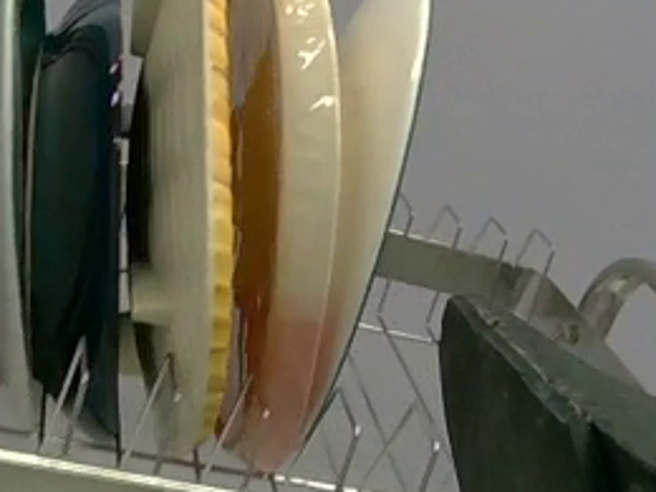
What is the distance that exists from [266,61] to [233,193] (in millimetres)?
45

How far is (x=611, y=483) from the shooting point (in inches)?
3.40

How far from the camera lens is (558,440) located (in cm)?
9.8

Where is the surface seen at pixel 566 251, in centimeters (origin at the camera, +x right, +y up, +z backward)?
(17.1, -0.3, -73.8)

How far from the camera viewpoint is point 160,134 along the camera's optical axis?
0.311 m

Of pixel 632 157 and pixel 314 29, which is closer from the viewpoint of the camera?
pixel 314 29

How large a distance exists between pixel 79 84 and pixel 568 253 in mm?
493

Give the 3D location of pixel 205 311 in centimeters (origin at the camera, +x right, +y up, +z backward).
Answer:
(-3.5, -1.9, -28.2)

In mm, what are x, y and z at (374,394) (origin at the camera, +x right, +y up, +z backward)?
(33, -110, -753)

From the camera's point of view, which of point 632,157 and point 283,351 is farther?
point 632,157

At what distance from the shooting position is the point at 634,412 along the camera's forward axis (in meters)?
0.099

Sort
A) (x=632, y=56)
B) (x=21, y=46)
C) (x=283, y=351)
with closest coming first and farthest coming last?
1. (x=21, y=46)
2. (x=283, y=351)
3. (x=632, y=56)

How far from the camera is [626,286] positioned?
52.9 cm

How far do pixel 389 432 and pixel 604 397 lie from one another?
2.211 ft

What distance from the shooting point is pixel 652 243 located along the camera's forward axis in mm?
754

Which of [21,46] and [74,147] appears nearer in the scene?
[21,46]

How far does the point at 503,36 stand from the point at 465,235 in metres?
0.143

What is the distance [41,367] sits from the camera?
330mm

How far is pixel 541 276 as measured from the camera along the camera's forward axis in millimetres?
582

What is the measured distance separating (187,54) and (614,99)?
0.457m

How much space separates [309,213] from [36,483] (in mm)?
111

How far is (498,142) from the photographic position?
685 mm

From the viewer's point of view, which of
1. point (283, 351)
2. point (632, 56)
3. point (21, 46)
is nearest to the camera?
point (21, 46)
